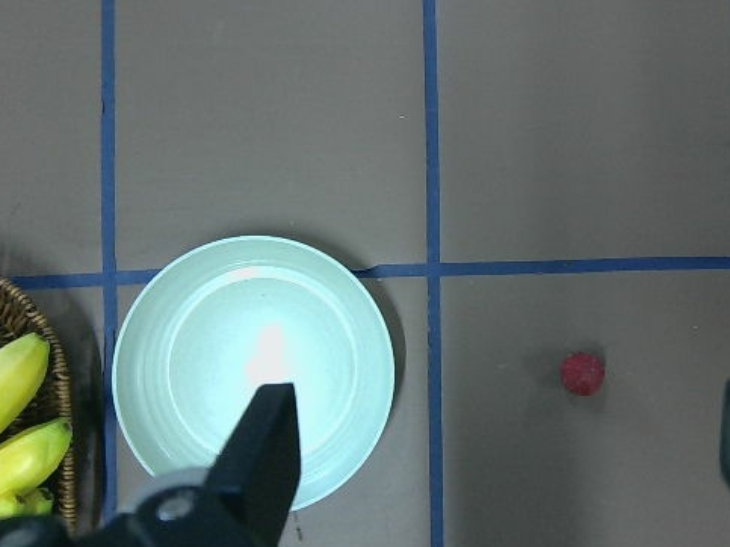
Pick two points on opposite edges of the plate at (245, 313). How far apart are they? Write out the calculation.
True size ≈ 19.4 cm
Opposite edges: (119, 332), (391, 398)
Size in the image = sqrt((391 - 119)^2 + (398 - 332)^2) = 280 px
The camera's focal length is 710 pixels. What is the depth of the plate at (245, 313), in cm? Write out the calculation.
Depth = focal length * true size / size in the image = 710 * 19.4 / 280 = 49.2 cm
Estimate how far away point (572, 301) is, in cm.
52.7
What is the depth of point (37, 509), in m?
0.45
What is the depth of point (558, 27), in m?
0.53
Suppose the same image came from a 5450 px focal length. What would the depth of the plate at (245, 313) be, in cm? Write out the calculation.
Depth = focal length * true size / size in the image = 5450 * 19.4 / 280 = 377.6 cm
